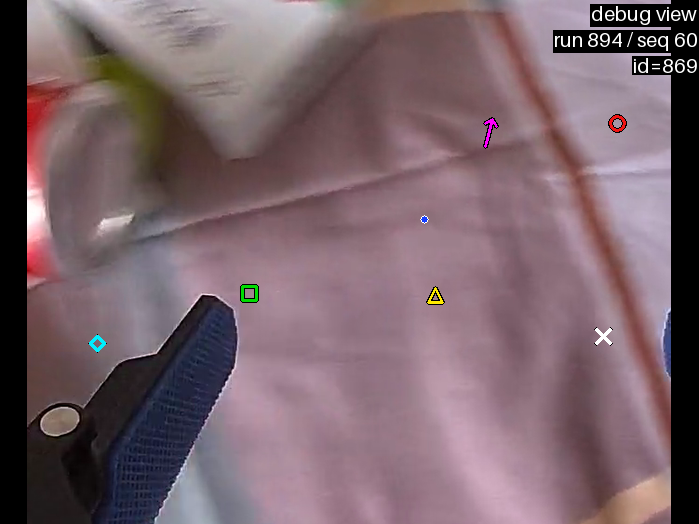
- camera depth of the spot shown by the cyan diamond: 18 cm
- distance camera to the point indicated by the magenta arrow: 20 cm
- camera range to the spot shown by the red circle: 20 cm
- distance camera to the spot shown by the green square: 18 cm
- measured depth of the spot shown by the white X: 18 cm
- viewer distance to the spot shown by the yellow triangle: 18 cm
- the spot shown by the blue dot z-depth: 19 cm
